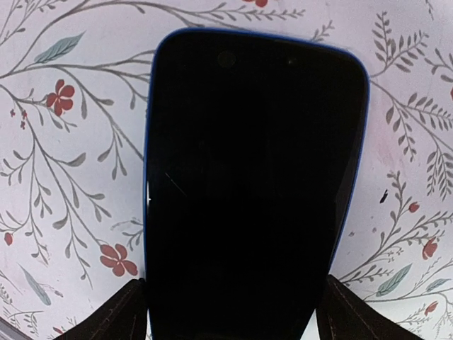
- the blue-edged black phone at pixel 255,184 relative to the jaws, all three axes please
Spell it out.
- one centimetre right, five centimetres up and one centimetre forward
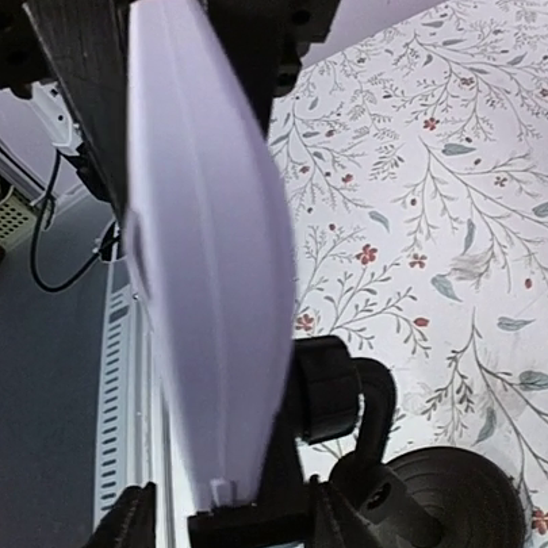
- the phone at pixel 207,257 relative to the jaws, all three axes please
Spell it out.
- zero centimetres left, seven centimetres up and three centimetres back
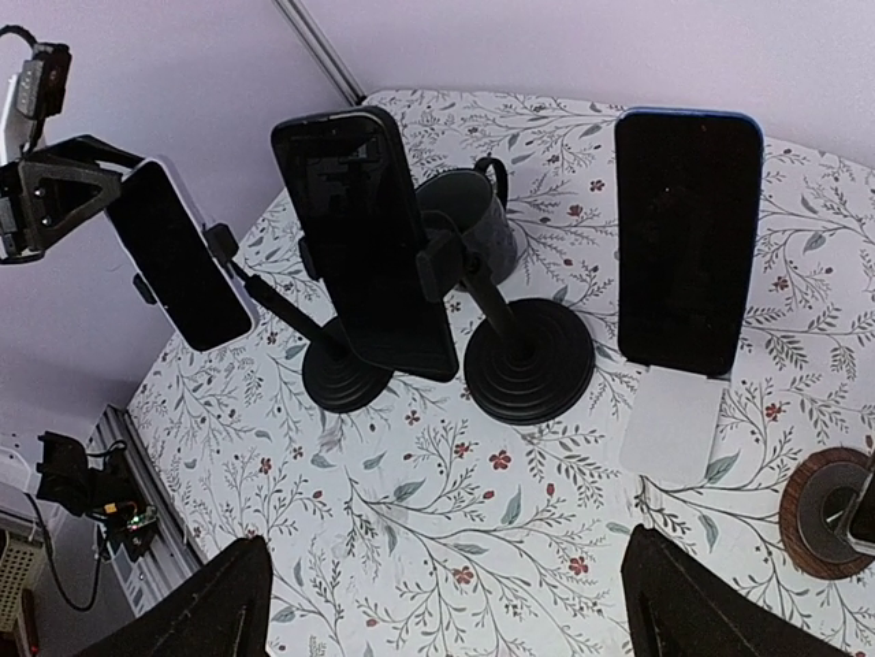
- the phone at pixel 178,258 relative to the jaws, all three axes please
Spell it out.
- eighteen centimetres left, one centimetre up and twenty-two centimetres forward
